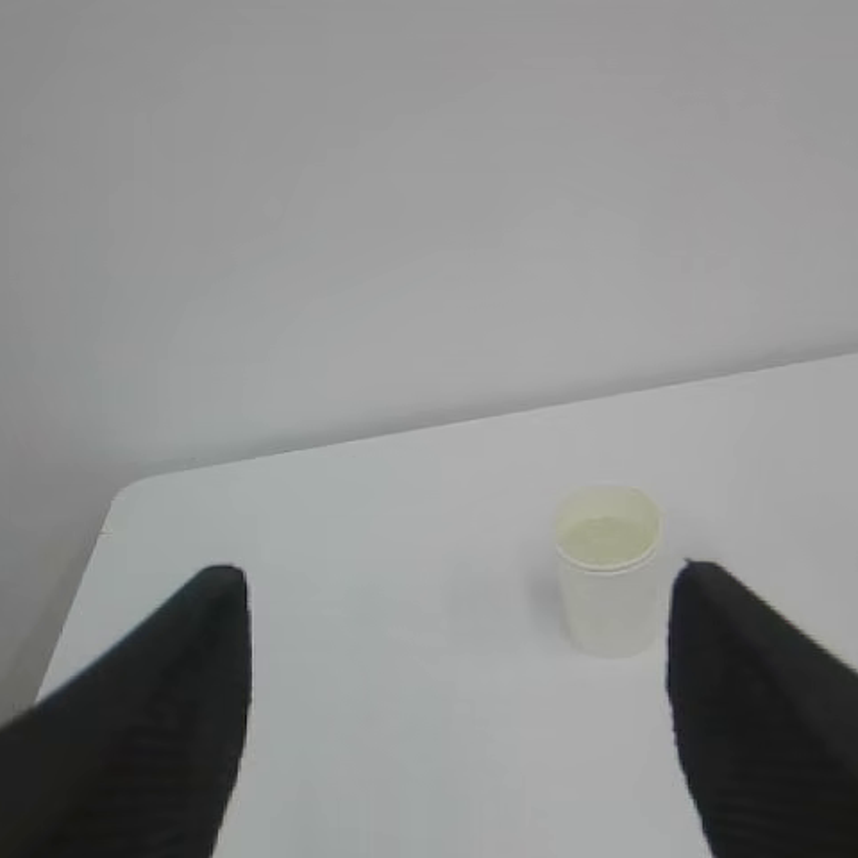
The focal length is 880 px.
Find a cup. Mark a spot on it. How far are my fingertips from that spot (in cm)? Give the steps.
Where the fingertips would meet: pixel (458, 631), depth ≈ 12.0 cm
Cup: pixel (610, 526), depth ≈ 54.8 cm
Forward = object depth − fingertip depth = 54.8 − 12.0 = 42.8 cm
Right of the fingertips ≈ 10.3 cm
Down from the fingertips ≈ 4.7 cm
Straight-line distance = √(forward² + right² + down²) = √(42.8² + 10.3² + 4.7²) = 44.3 cm
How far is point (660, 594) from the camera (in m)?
0.56
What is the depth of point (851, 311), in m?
0.77
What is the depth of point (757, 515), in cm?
61.5
